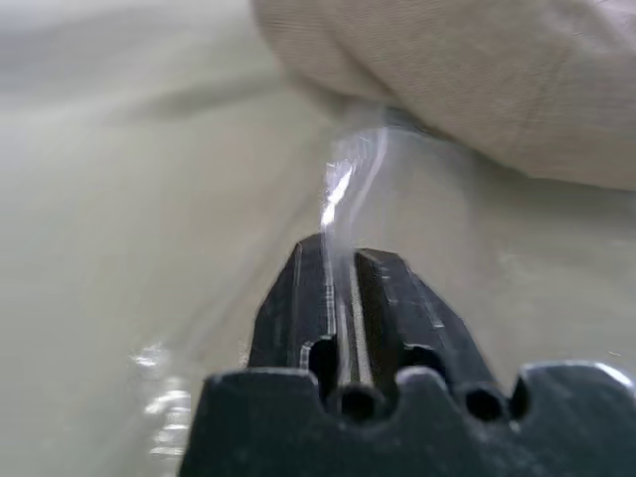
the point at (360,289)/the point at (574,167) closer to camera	The point at (360,289).
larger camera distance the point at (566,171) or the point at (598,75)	The point at (566,171).
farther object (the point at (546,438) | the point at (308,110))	The point at (308,110).
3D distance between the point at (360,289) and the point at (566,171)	103 millimetres.
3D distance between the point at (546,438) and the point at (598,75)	117 millimetres.
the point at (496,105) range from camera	132 millimetres.
